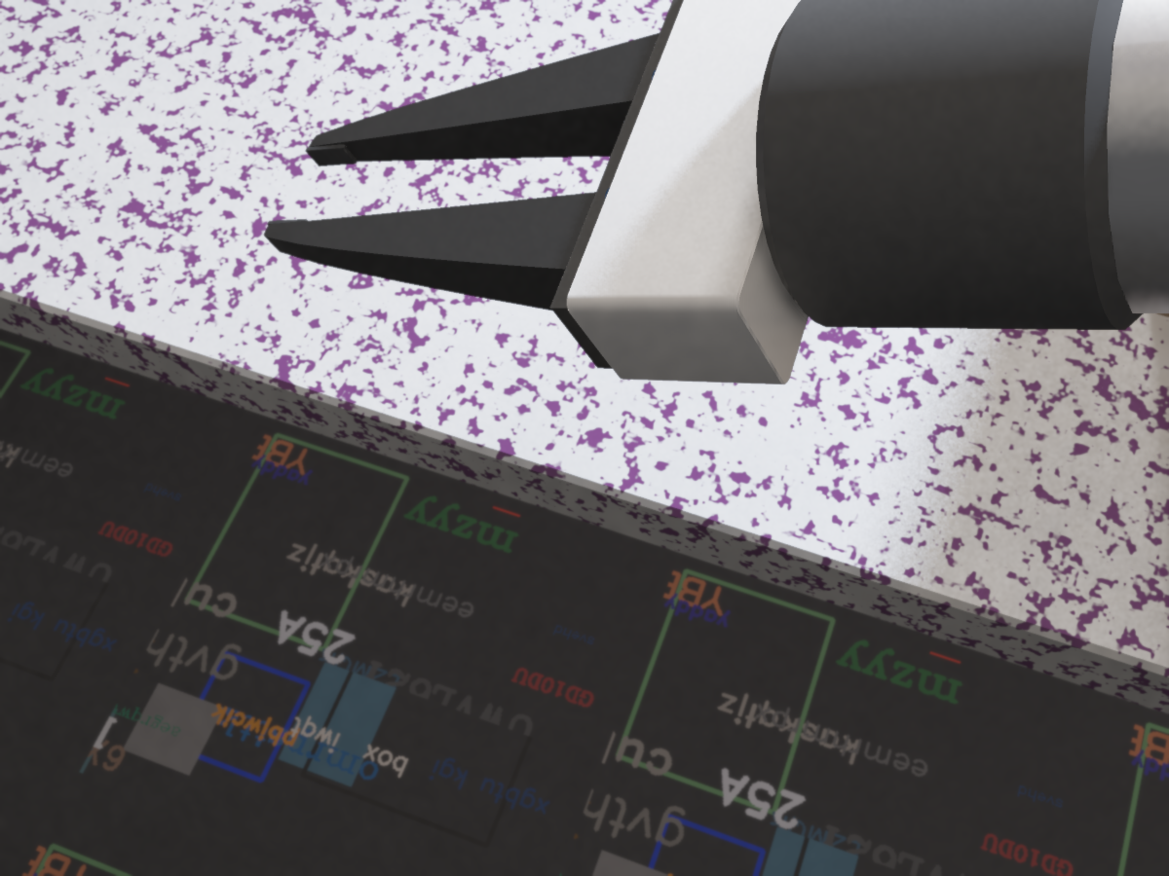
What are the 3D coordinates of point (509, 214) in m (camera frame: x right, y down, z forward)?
(-0.017, -0.051, 0.315)

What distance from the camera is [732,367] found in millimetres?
281

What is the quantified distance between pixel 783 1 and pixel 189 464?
3.054ft

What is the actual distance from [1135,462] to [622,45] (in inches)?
8.81

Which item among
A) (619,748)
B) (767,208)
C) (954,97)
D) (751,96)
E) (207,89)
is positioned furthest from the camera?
(619,748)

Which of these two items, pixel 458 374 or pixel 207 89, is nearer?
pixel 458 374

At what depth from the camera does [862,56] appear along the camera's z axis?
252 millimetres

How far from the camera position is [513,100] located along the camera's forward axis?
0.338m

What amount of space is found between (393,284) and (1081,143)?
29.0cm

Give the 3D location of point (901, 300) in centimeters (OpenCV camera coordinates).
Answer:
(6.0, -2.6, 26.5)

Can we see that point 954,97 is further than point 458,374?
No

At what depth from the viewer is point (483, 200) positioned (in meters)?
0.496

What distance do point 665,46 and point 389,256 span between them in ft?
0.266

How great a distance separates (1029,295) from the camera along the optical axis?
25.0cm

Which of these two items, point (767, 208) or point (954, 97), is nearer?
point (954, 97)

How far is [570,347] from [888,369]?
0.106 metres

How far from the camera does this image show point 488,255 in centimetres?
31.1

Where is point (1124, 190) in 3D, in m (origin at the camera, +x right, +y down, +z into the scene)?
(0.090, -0.041, 0.231)

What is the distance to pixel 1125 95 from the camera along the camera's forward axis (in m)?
0.229

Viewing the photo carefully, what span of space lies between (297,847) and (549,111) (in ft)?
2.587

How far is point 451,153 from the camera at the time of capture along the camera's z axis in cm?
35.6

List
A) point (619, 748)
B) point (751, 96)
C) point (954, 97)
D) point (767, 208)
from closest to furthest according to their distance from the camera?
point (954, 97)
point (767, 208)
point (751, 96)
point (619, 748)

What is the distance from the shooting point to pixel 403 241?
330 millimetres
